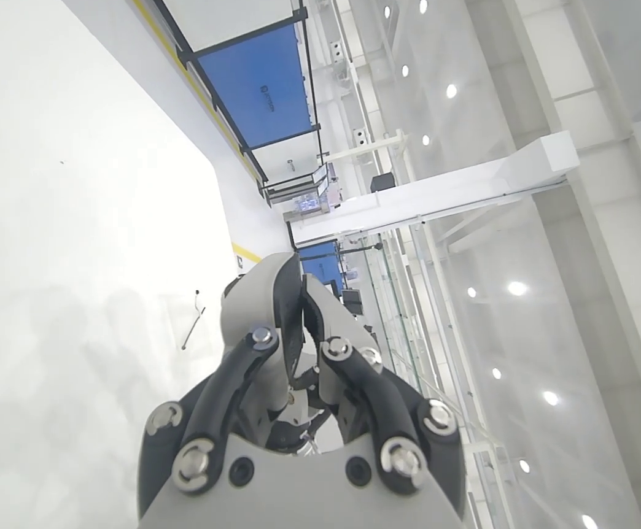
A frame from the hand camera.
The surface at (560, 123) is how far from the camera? ~2.13 meters.
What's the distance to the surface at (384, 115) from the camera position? ~4.69 meters.
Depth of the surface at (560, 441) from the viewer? ~2.89 meters.
